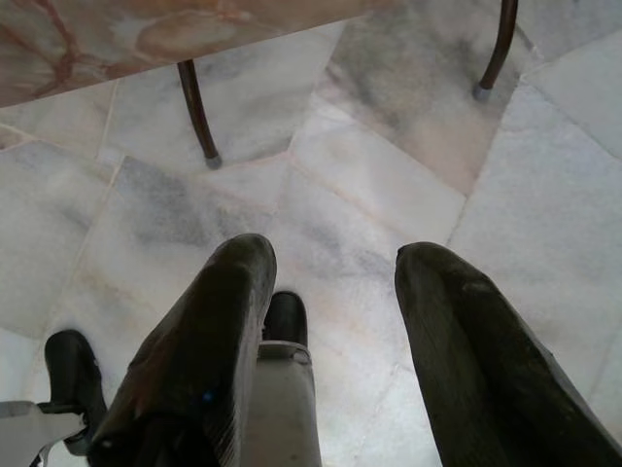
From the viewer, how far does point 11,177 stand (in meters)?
0.646

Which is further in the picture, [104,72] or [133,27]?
[104,72]

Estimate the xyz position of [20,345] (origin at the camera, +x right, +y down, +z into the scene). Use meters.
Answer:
(-0.470, 0.188, 0.632)

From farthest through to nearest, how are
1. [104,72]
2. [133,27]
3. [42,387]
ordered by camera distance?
[42,387], [104,72], [133,27]

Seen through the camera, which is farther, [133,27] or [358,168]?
[358,168]

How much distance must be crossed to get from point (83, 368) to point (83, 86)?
0.443 m

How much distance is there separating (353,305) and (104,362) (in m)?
0.417

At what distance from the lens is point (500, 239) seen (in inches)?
25.82

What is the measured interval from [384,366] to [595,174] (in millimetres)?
489

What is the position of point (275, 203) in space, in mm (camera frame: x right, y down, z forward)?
(-57, -44, 650)

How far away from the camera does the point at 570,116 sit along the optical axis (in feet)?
2.187

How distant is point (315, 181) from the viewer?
2.144 ft

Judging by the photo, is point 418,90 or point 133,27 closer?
point 133,27

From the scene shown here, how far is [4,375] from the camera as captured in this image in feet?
2.064

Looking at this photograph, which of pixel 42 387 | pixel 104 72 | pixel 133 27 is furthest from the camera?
pixel 42 387

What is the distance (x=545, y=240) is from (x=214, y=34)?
23.86 inches

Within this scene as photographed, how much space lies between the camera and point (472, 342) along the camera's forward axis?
0.062 metres

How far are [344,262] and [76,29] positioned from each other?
46.7cm

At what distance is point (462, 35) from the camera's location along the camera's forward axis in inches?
26.24

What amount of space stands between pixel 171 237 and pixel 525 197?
0.601m

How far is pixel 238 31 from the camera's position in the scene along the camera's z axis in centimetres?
38.0

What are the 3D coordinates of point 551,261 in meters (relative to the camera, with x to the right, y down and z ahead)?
(0.411, 0.052, 0.657)

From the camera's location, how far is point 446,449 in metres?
0.072
